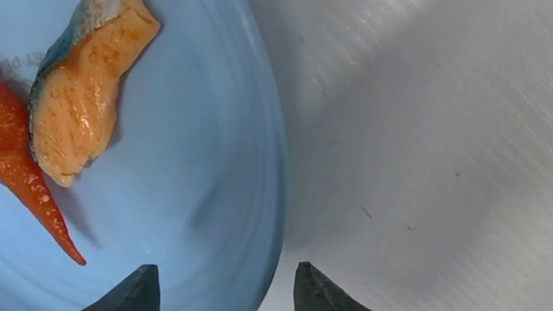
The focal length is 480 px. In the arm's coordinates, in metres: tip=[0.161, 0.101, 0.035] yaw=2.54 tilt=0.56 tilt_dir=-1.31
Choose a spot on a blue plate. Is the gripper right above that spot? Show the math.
Blue plate: pixel (174, 204)
Spot straight below the gripper: (242, 253)
Gap right in the picture ≈ -0.031 m
Gap up in the picture ≈ 0.007 m
Picture right, in the arm's axes = (cos(yaw), sin(yaw)) = (cos(2.54), sin(2.54)) = (-0.824, 0.566)
Picture up, in the arm's axes = (-sin(yaw), cos(yaw)) = (-0.566, -0.824)
Move = gap right * picture right + gap up * picture up = -0.031 * (-0.824, 0.566) + 0.007 * (-0.566, -0.824) = (0.022, -0.023) m
Target = tip + move = (0.161, 0.101) + (0.022, -0.023) = (0.183, 0.078) m
Length of the move = sqrt(0.022^2 + (-0.023)^2) = 0.032 m
Lined up (within 0.02 m)? 0.032 >= 0.02, so no
